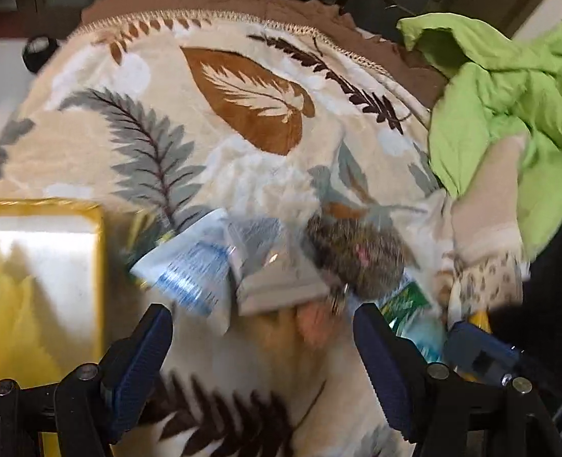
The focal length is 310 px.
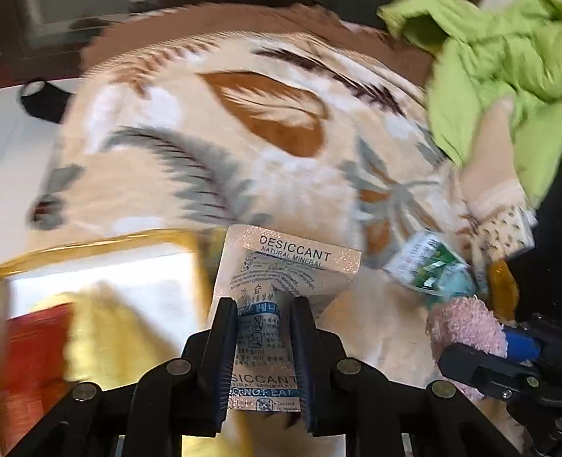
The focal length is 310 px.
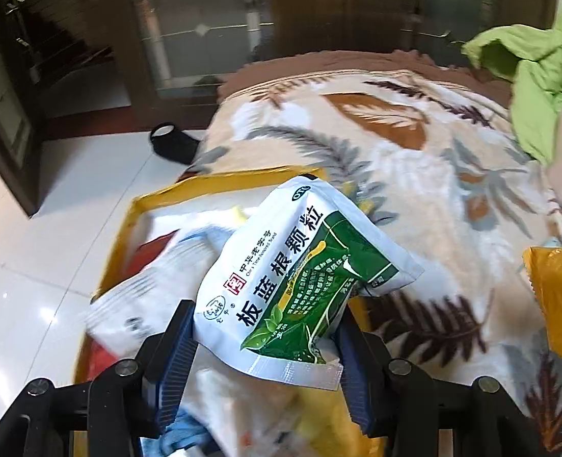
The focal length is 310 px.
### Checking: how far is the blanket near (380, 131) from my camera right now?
14.4 inches

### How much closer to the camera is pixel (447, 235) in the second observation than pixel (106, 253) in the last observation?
19.0 inches

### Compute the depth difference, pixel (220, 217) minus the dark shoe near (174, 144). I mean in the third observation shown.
-28.3 inches

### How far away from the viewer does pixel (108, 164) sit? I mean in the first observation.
8.5 inches

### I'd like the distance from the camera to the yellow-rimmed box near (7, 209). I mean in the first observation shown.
5.6 inches

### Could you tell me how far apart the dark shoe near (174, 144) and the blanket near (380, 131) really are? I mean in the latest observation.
32.6 inches

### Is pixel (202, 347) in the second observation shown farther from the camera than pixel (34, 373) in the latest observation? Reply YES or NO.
NO

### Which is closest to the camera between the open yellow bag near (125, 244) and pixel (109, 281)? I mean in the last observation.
pixel (109, 281)

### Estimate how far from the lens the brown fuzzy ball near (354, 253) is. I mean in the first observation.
8.7 inches

